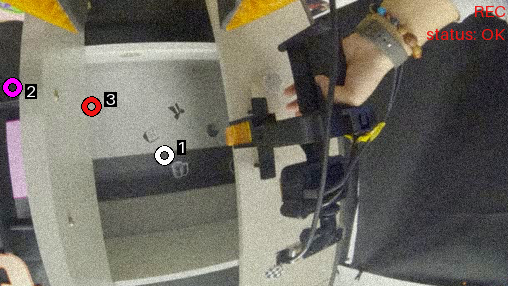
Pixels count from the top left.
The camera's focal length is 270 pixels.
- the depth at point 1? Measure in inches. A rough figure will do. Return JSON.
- {"answer_in": 23}
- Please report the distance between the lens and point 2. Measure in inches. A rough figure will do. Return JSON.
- {"answer_in": 22}
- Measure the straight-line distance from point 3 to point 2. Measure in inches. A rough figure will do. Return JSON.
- {"answer_in": 16}
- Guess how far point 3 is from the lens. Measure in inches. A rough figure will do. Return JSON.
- {"answer_in": 20}
